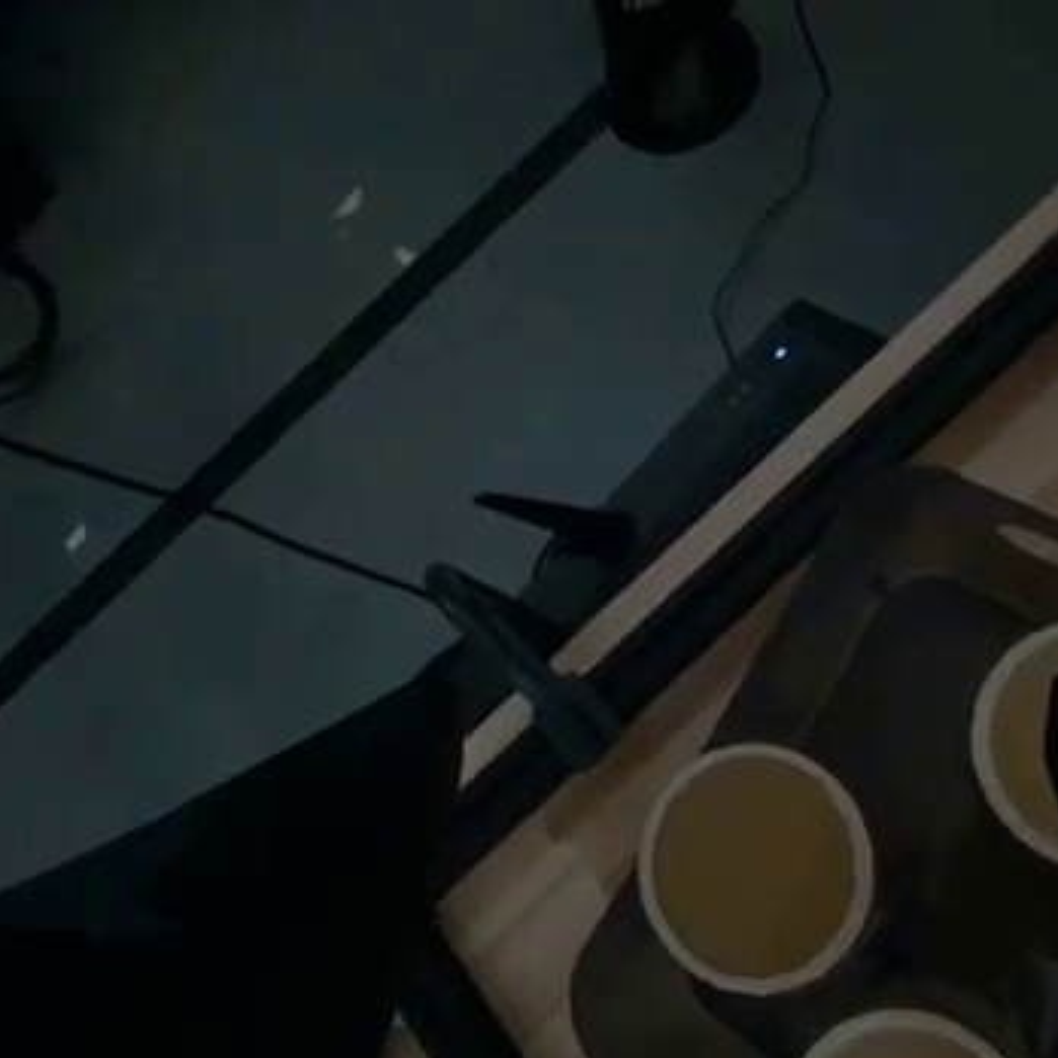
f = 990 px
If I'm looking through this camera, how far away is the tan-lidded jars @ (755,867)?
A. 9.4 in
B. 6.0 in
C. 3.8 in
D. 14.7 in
A. 9.4 in
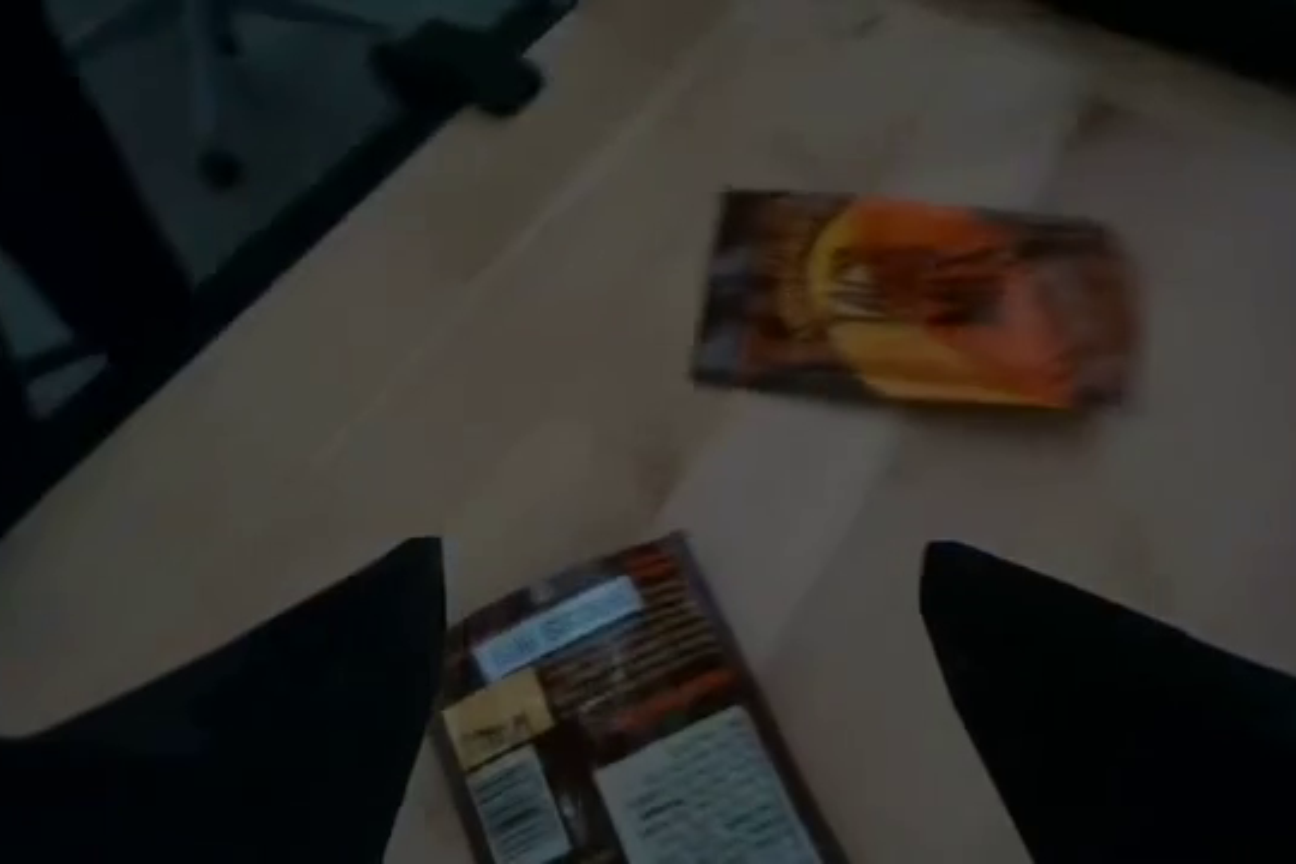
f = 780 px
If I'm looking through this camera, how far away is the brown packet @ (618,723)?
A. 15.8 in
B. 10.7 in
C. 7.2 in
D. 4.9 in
C. 7.2 in
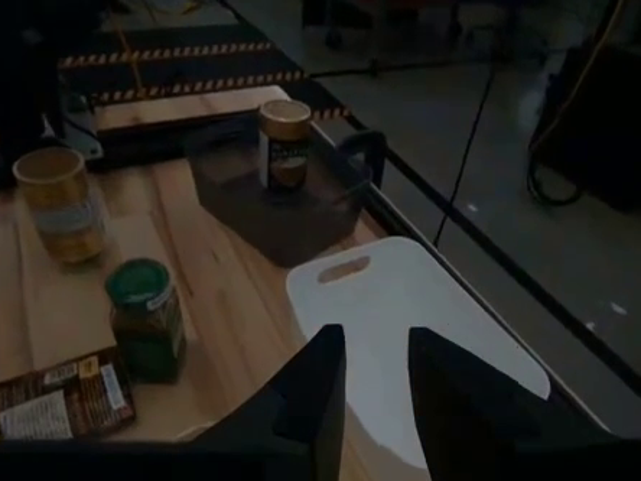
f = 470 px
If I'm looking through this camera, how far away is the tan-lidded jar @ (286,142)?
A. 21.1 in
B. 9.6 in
A. 21.1 in
